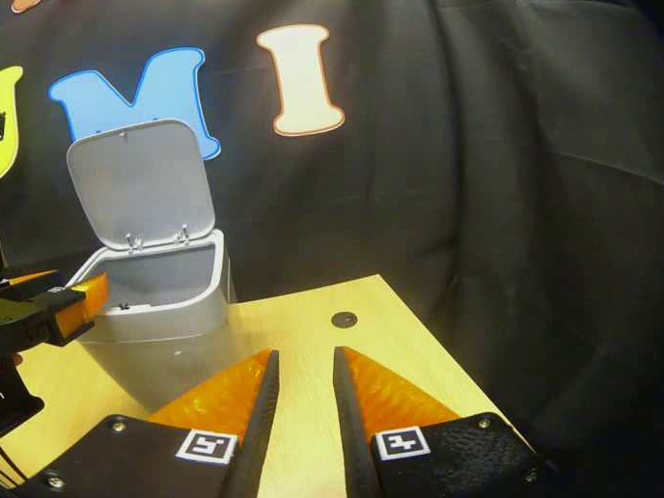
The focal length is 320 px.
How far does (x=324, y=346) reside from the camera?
22.91 inches

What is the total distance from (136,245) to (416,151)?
673mm

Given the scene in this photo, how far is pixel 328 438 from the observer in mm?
379

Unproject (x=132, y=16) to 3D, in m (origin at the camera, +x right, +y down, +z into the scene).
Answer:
(-0.422, -0.554, 0.368)

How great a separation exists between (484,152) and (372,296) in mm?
485

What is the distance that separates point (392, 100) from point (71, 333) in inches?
31.14

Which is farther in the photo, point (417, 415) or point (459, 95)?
point (459, 95)

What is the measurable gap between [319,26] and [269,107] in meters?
0.27

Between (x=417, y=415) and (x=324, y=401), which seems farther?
(x=324, y=401)

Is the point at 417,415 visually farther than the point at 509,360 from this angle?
No

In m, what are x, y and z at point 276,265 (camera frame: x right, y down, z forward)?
(-0.139, 0.050, 0.772)

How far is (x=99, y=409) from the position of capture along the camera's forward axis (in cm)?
36.7

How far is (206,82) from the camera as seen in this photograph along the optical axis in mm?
518

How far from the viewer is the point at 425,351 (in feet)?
1.79

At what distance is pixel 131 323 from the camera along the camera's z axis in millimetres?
260

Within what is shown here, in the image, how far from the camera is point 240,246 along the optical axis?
71.5 cm

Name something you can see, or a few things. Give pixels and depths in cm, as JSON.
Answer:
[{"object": "grey garbage bin", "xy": [159, 311], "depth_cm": 26.2}, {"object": "table", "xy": [362, 320], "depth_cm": 65.3}]

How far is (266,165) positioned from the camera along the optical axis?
0.66m
